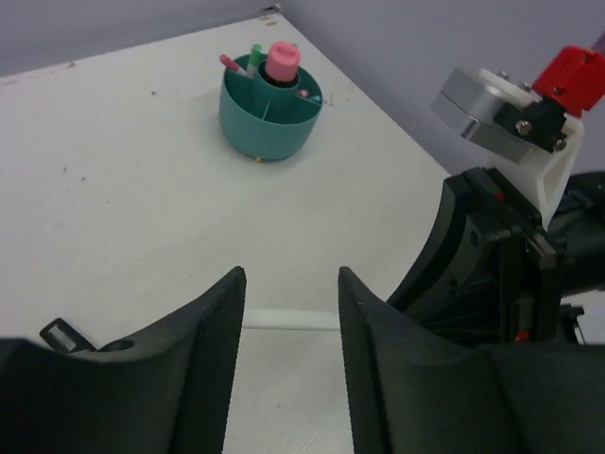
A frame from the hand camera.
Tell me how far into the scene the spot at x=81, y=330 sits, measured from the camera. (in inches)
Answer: roughly 15.3 in
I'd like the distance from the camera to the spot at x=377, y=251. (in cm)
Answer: roughly 56.0 cm
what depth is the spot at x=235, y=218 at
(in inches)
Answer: roughly 20.3 in
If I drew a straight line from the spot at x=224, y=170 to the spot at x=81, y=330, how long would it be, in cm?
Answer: roughly 27.8 cm
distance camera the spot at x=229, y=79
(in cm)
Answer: roughly 52.5 cm
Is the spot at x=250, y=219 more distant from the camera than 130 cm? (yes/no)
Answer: no
